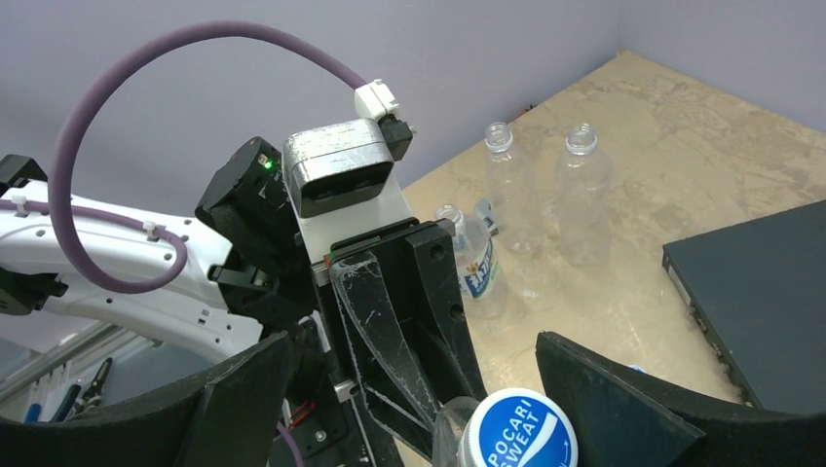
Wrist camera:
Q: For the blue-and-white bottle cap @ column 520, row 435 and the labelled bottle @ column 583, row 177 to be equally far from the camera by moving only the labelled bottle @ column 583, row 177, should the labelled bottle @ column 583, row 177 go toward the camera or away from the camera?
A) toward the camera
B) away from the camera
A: A
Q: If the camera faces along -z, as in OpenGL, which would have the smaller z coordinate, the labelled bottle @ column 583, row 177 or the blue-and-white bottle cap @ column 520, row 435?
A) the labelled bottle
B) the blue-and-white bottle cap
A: A
